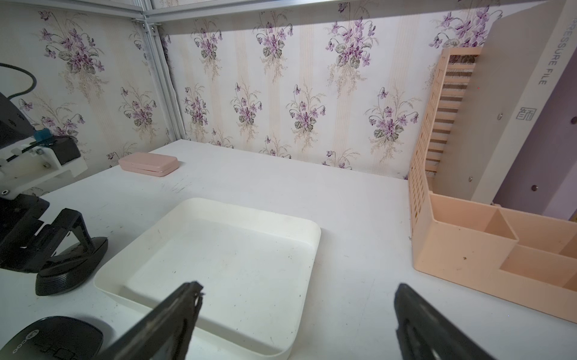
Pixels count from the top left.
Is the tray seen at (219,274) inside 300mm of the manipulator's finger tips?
Yes
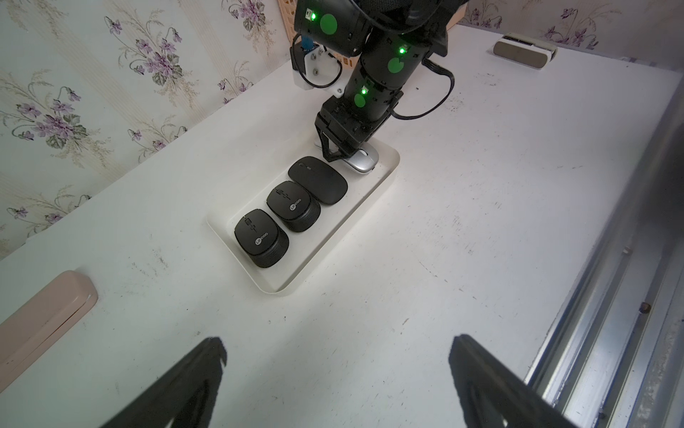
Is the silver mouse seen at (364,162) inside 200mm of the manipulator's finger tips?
No
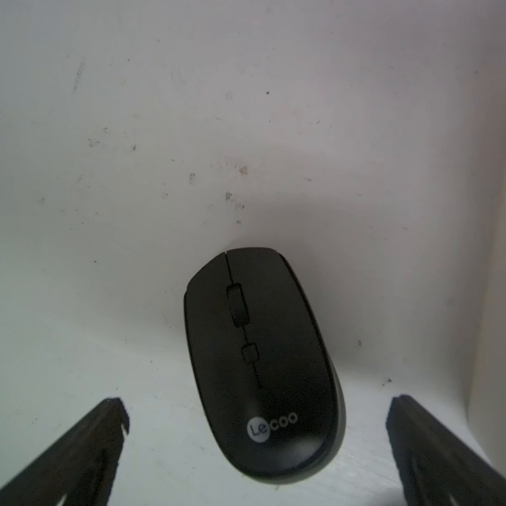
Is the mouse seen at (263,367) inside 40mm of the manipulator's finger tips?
Yes
